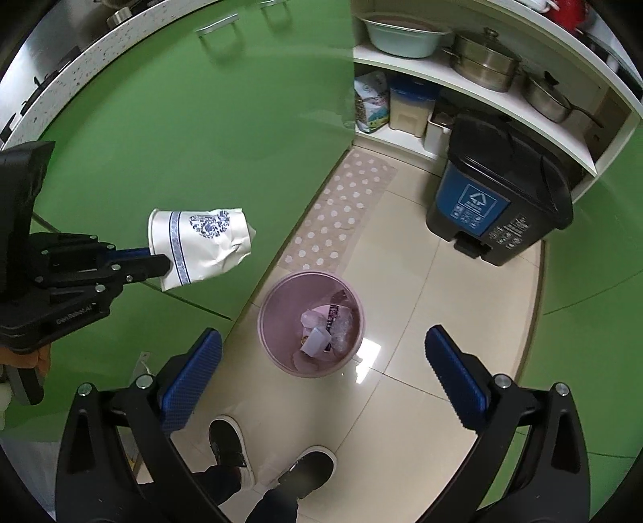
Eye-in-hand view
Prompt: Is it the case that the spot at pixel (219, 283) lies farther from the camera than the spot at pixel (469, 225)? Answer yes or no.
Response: no

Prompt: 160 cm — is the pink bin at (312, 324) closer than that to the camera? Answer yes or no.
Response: yes

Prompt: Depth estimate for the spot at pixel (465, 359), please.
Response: 8 cm

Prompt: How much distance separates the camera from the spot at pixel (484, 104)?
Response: 63 cm

